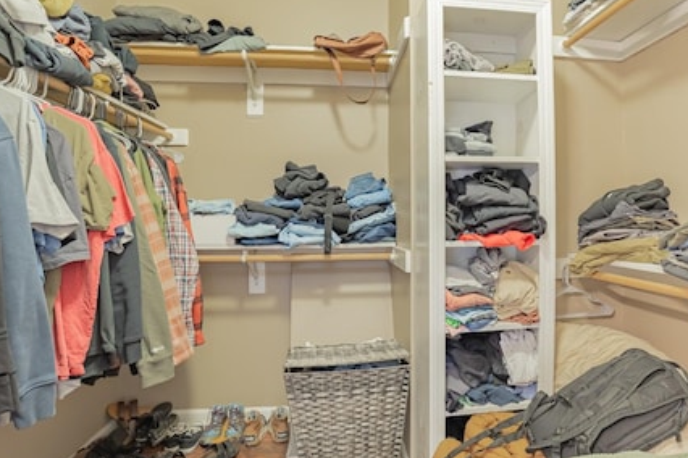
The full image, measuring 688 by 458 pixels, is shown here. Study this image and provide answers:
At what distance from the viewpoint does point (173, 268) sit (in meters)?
1.60

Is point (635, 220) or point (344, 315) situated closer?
point (635, 220)

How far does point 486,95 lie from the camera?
1513mm

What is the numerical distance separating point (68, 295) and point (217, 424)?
127 centimetres

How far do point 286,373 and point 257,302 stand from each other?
0.69 m

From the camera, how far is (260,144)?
7.17 ft

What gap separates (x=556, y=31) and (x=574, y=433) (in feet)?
5.09

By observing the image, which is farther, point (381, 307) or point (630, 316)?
point (381, 307)

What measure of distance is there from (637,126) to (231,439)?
7.26ft

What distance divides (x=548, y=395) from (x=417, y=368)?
46 cm

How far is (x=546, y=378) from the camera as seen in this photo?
133 cm

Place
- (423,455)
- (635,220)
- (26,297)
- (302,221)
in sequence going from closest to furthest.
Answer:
(26,297) < (635,220) < (423,455) < (302,221)

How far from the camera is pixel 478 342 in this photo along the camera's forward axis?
58.2 inches

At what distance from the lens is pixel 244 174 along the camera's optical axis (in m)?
2.20

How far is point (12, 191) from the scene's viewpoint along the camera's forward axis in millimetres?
915

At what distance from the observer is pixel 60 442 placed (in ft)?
5.94

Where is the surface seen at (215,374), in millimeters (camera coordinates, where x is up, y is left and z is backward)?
(-750, 633, -2193)

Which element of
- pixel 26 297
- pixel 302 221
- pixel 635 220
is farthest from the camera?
pixel 302 221

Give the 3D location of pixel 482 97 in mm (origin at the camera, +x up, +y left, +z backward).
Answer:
(510, -546, -1534)

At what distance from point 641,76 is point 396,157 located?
41.3 inches

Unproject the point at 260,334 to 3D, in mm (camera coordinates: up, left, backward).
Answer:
(-548, 408, -2183)

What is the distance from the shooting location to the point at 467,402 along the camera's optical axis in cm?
136

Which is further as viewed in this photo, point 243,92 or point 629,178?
point 243,92
